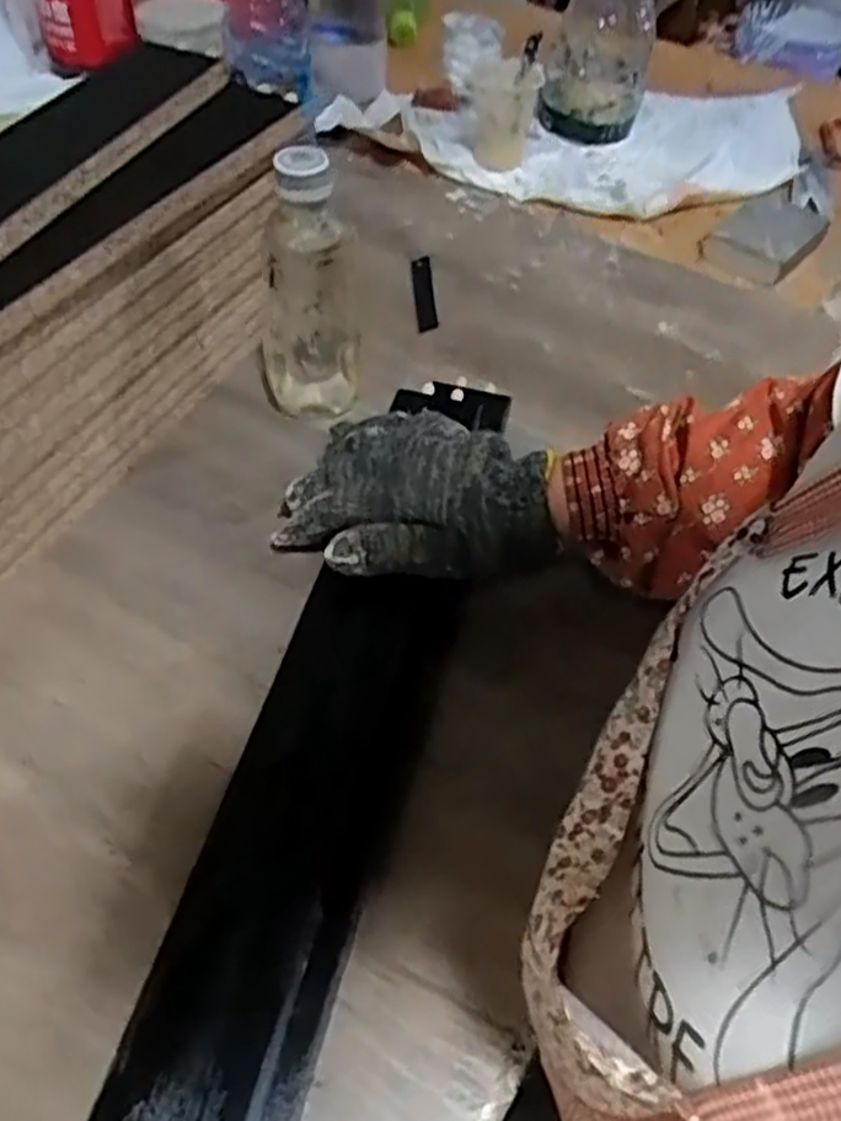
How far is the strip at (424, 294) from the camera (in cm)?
66.2
